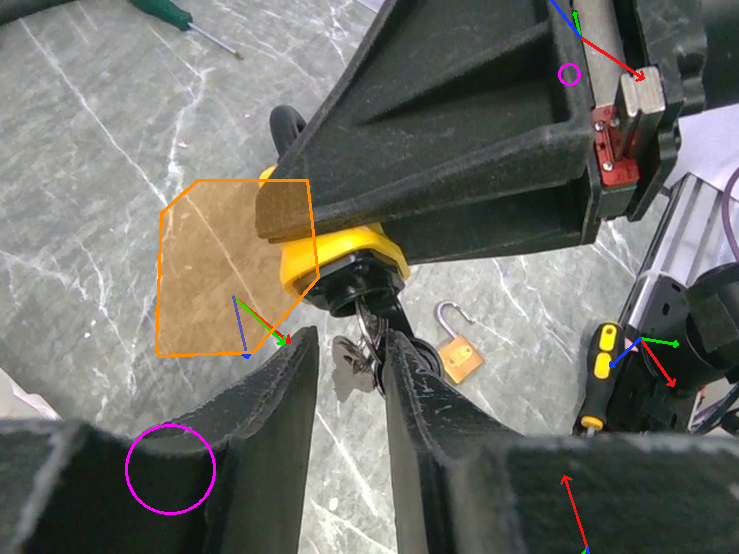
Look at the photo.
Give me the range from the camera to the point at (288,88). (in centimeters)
55.9 cm.
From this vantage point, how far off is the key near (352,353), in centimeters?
15.2 cm.
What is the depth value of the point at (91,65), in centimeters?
51.7 cm.
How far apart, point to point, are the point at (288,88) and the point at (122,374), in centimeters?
35.3 cm.
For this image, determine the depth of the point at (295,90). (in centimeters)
56.0 cm.
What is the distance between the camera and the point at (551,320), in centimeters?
47.8 cm.
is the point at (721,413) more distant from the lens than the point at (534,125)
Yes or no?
Yes.
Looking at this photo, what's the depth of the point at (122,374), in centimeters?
37.4 cm.
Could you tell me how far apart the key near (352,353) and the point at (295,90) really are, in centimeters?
47.7 cm.
